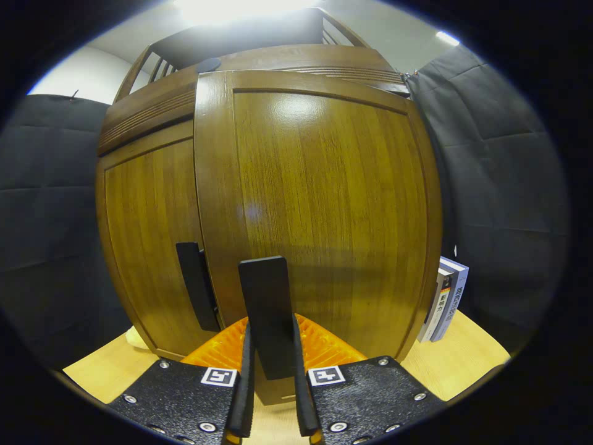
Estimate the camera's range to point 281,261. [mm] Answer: about 125 mm
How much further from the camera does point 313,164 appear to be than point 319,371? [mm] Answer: about 101 mm
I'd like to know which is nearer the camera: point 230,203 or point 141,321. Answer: point 230,203
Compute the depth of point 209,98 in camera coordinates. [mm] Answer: about 128 mm
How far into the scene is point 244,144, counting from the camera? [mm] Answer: about 145 mm
